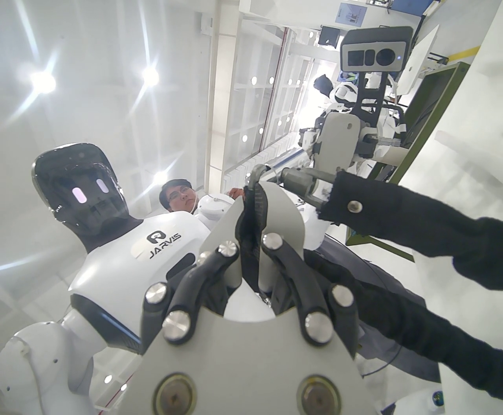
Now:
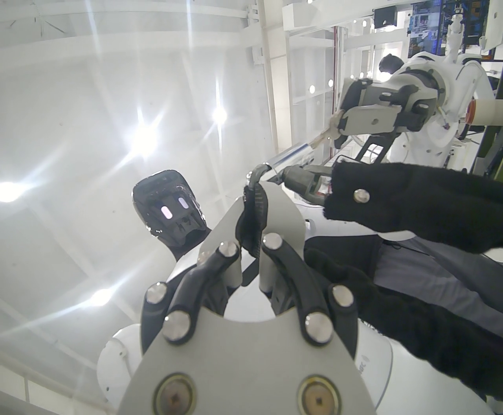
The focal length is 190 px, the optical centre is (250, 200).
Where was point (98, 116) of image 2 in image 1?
out of view
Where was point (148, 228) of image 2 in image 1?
[51, 211]
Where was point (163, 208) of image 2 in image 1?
[75, 190]
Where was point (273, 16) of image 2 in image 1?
out of view
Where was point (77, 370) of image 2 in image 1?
out of view
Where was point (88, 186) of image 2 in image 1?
out of view
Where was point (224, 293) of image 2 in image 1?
on the gripper
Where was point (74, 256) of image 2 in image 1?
out of view
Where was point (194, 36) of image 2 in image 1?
out of view
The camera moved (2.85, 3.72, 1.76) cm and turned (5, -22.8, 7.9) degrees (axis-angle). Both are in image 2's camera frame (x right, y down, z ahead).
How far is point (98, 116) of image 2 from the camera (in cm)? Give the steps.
Same point in image 1: out of view, so can't triangulate
Depth ≈ 311.5 cm
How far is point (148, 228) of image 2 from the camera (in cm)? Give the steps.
Same point in image 1: (51, 211)
Lens distortion: too large to triangulate
Depth ≈ 51.6 cm
